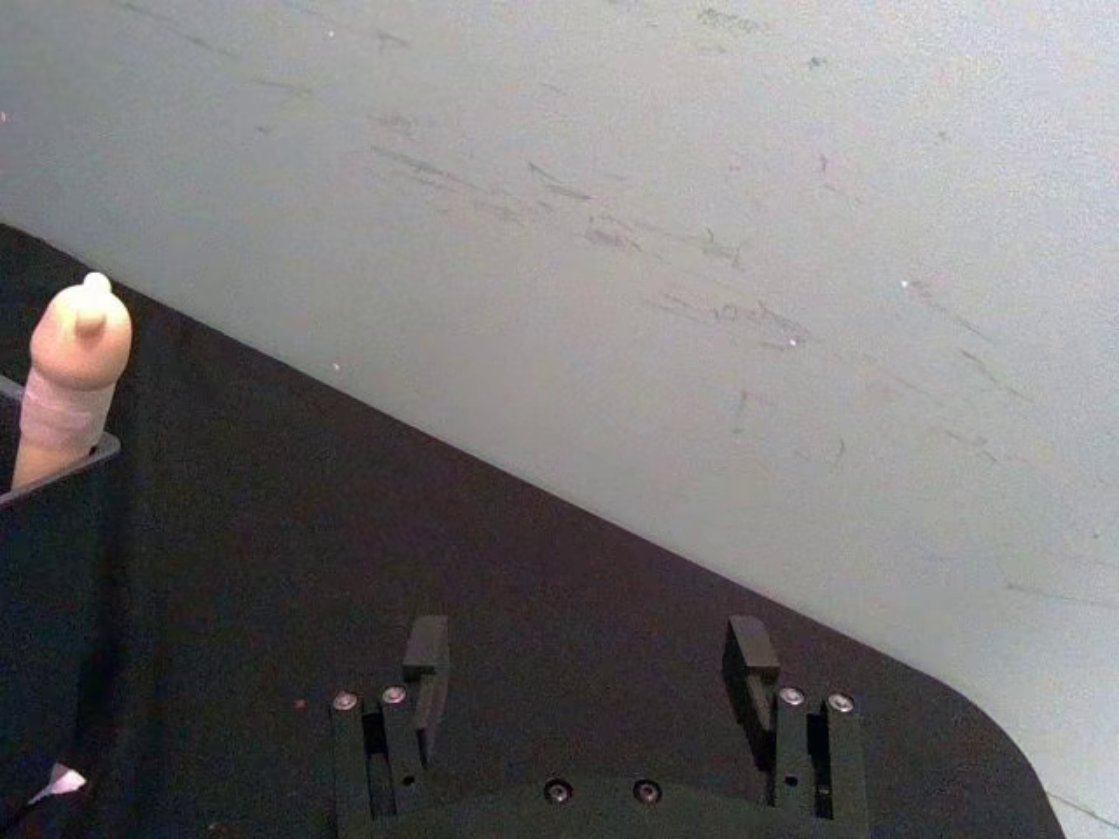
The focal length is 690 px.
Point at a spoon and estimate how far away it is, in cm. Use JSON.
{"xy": [70, 376], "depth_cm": 14.0}
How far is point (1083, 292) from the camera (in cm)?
33.4
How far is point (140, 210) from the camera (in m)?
0.470
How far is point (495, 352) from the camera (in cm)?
43.3
